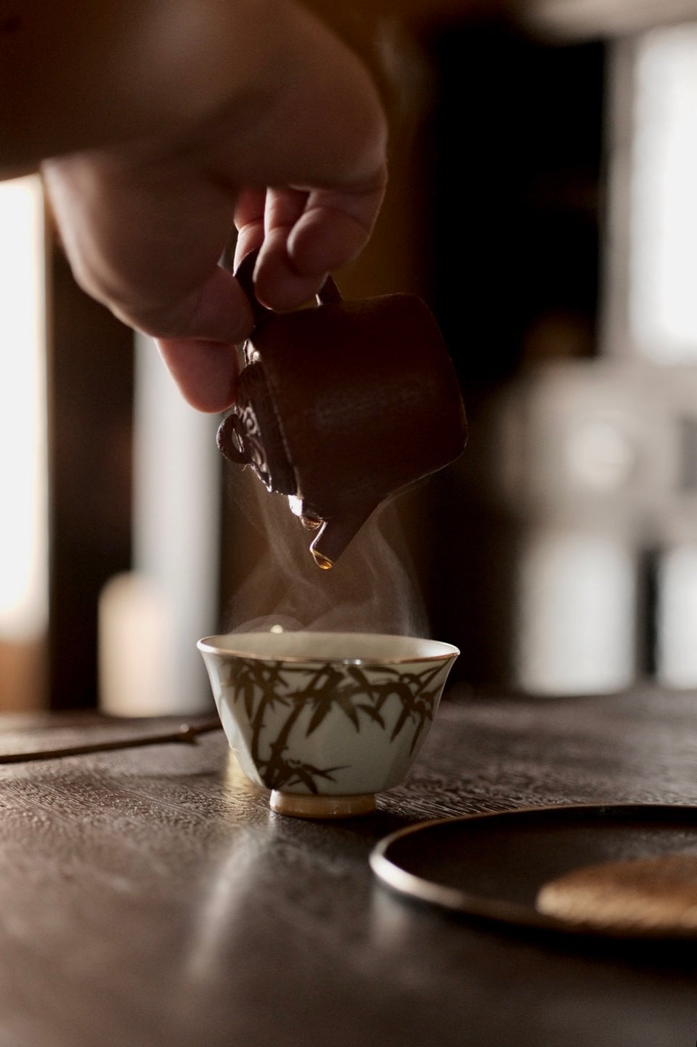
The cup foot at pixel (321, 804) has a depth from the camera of 0.474m.
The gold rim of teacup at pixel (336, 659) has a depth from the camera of 0.468m.
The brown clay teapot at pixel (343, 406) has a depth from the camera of 0.462m.
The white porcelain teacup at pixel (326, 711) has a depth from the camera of 0.469m.
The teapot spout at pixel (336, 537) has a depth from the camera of 0.479m.
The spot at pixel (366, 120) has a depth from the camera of 0.469m.
